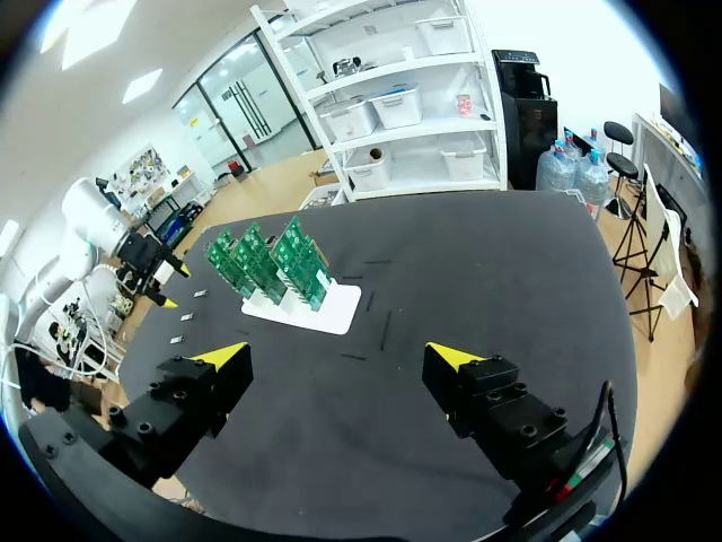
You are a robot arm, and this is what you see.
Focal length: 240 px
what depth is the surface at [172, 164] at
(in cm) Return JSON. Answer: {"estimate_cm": 321.7}
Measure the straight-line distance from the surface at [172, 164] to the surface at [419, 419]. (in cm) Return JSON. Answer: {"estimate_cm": 484.3}
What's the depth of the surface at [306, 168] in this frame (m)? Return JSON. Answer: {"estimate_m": 2.979}
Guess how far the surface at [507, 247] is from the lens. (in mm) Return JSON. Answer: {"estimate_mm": 301}
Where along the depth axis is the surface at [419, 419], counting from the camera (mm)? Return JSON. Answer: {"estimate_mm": 203}
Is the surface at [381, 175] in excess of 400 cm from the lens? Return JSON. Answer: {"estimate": false}
